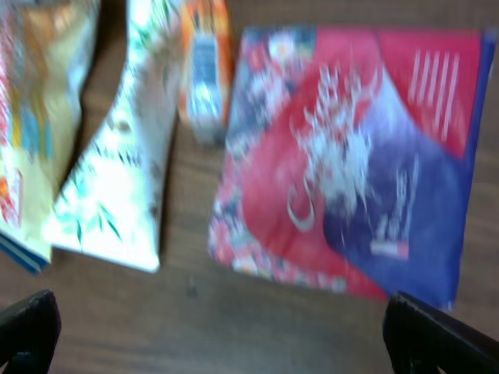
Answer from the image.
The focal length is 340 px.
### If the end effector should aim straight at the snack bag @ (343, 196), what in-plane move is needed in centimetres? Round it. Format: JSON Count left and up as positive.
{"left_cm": -6, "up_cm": 0}

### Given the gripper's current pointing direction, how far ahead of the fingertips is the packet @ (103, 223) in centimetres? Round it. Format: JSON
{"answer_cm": 11}

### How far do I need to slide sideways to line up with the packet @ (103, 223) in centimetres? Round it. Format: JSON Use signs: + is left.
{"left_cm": 7}

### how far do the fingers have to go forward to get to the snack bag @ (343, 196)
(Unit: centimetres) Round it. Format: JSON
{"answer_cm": 7}

